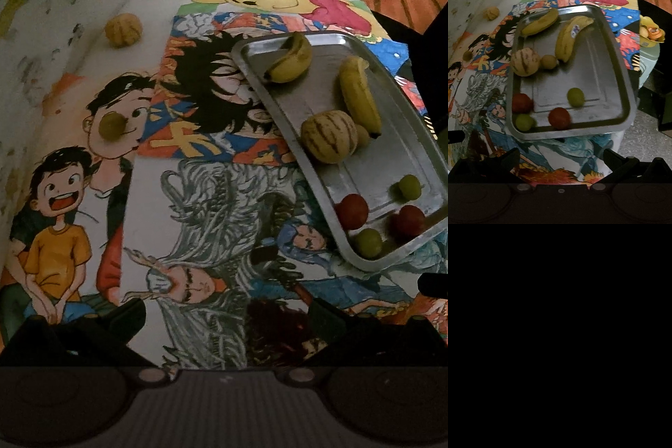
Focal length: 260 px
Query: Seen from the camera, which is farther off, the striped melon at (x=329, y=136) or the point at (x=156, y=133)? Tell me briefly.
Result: My answer is the point at (x=156, y=133).
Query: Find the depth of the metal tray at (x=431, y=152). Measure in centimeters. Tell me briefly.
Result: Depth: 23.2 cm.
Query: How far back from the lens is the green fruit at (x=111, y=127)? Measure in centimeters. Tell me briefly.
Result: 21.9 cm or so.
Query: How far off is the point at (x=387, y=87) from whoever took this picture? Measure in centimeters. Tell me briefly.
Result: Roughly 25.6 cm.
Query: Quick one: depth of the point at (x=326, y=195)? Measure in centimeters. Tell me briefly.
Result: About 21.4 cm.
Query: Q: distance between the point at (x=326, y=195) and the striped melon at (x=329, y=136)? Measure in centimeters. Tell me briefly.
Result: Close to 5.2 cm.
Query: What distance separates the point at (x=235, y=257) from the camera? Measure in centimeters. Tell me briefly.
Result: That's 20.7 cm.
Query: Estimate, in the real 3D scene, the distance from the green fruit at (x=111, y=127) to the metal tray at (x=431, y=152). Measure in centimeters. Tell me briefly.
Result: Around 36.7 cm.
